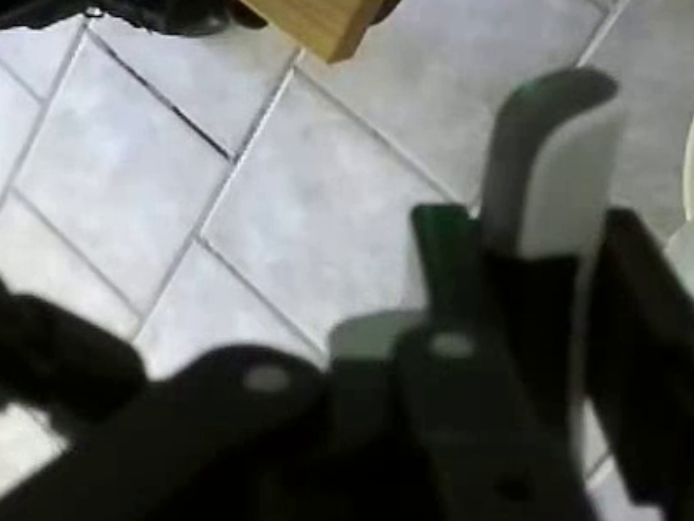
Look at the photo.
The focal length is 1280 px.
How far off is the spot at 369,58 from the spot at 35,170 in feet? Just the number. 2.0
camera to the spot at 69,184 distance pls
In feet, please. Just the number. 6.1
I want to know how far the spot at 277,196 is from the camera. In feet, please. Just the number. 5.5
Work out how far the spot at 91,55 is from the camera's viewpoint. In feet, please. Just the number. 5.9
